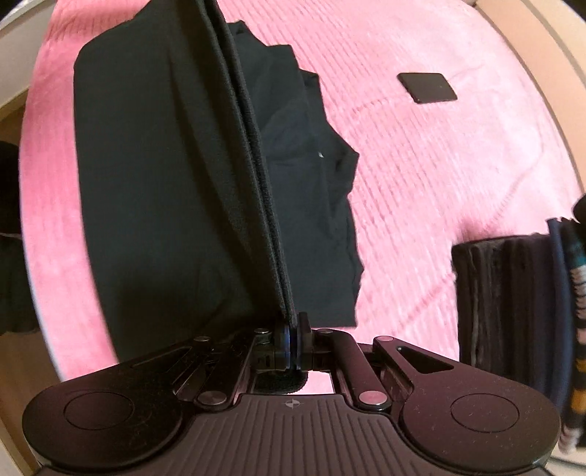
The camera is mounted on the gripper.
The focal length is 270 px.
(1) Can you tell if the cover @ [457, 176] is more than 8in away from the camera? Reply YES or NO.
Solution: YES.
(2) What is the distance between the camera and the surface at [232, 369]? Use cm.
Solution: Approx. 6.8cm.
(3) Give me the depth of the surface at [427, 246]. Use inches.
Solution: Approx. 15.9in.
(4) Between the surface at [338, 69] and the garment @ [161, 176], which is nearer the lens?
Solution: The garment @ [161, 176].
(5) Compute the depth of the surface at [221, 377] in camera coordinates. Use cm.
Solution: Approx. 6.5cm.
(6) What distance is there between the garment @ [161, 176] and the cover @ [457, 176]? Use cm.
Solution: Approx. 51.5cm.
